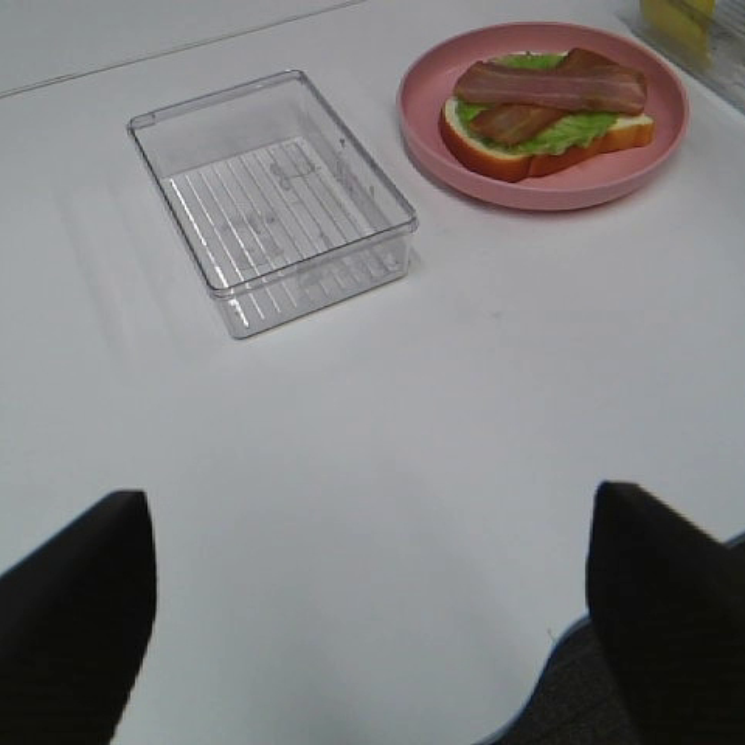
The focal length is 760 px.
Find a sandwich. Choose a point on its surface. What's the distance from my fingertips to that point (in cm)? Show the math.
Where the fingertips would meet: at (367, 539), depth ≈ 12.1 cm
Sandwich: at (523, 115), depth ≈ 54.6 cm
Forward = object depth - fingertip depth = 54.6 - 12.1 = 42.5 cm
Right of the fingertips ≈ 11.1 cm
Down from the fingertips ≈ -19.0 cm
Distance = √(forward² + right² + down²) = √(42.5² + 11.1² + (-19.0)²) = 47.9 cm
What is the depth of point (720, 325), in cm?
46.0
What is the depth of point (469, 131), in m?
0.55
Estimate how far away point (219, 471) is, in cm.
40.8
